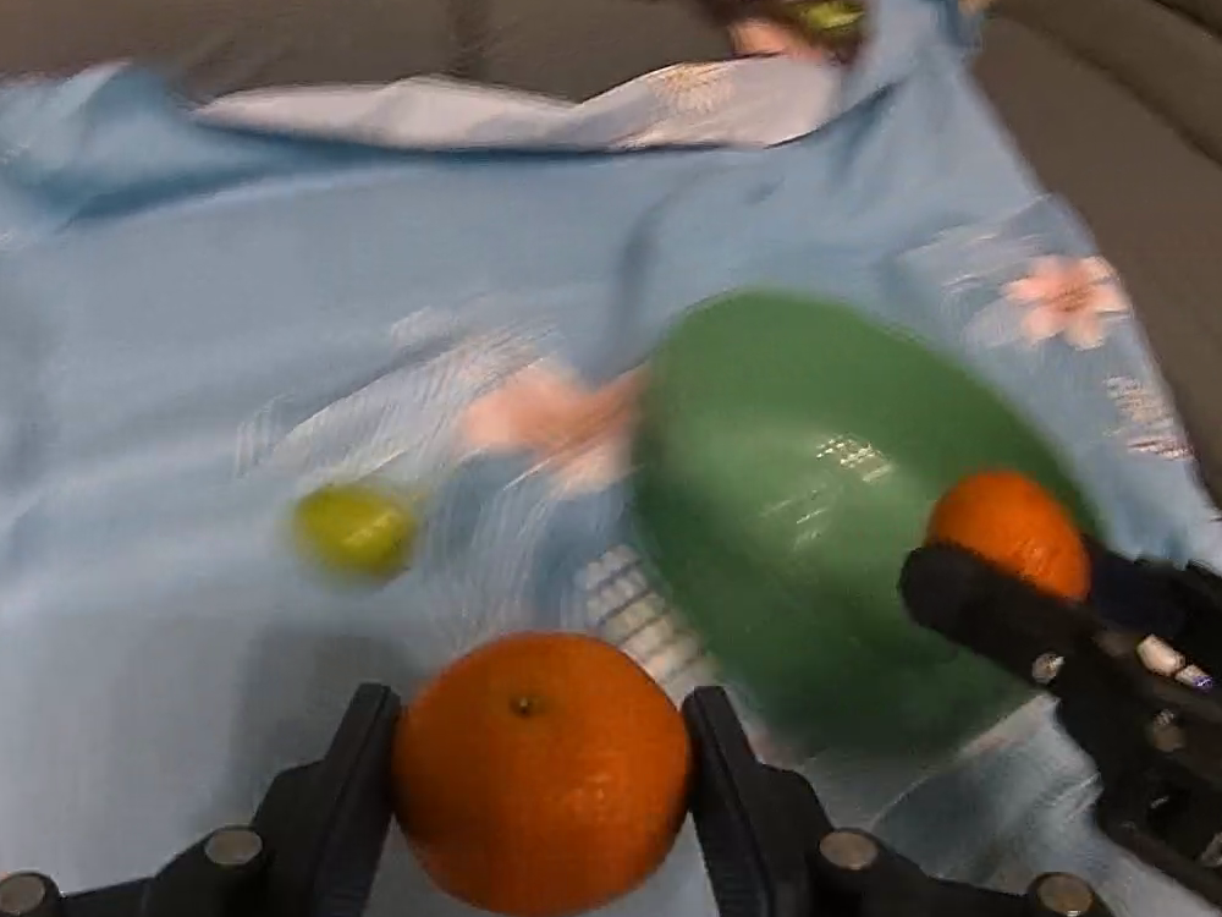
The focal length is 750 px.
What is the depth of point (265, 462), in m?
0.256
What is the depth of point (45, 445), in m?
0.245
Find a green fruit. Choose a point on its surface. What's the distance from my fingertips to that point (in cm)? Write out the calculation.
Where the fingertips would meet: pixel (549, 712), depth ≈ 13.1 cm
Green fruit: pixel (352, 530), depth ≈ 24.5 cm
Ahead = object depth - fingertip depth = 24.5 - 13.1 = 11.4 cm
Right of the fingertips ≈ -6.6 cm
Down from the fingertips ≈ -3.1 cm
Total distance = √(ahead² + right² + down²) = √(11.4² + (-6.6)² + (-3.1)²) = 13.5 cm
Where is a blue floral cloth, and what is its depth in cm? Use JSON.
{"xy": [83, 401], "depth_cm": 27.2}
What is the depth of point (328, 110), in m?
0.440
